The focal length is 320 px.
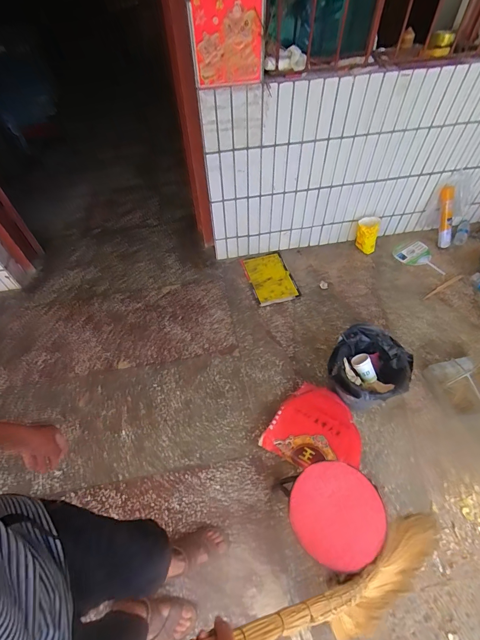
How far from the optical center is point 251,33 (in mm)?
1062

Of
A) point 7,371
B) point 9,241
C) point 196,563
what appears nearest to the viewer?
point 196,563

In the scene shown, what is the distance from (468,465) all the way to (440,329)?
647 mm

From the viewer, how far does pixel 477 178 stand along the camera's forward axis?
180.4 centimetres

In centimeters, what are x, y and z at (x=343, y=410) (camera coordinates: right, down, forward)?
(42.5, 36.8, 130.0)

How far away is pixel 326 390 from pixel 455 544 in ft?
2.19

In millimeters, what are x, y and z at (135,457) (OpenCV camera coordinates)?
(-433, 572, 1318)

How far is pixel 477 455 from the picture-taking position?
133.4 centimetres

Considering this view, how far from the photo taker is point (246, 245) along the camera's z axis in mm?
1925

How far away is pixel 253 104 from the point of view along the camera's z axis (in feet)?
4.20

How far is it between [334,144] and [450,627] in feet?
6.18

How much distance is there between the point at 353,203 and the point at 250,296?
79.5 centimetres

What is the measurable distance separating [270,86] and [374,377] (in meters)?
1.21

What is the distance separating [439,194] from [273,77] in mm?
1217

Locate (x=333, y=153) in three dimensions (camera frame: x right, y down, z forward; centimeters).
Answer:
(45.2, -81.1, 154.4)

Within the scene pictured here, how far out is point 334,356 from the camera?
1284mm

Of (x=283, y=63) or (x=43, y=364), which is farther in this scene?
(x=43, y=364)

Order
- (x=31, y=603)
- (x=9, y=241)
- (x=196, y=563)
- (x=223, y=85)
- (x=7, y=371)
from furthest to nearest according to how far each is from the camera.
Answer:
(x=9, y=241), (x=7, y=371), (x=223, y=85), (x=196, y=563), (x=31, y=603)

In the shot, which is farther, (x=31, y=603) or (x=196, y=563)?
(x=196, y=563)

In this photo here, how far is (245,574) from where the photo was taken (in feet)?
3.54

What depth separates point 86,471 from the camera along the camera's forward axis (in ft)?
4.20

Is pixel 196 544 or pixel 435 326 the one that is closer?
pixel 196 544

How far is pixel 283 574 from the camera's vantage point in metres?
1.07
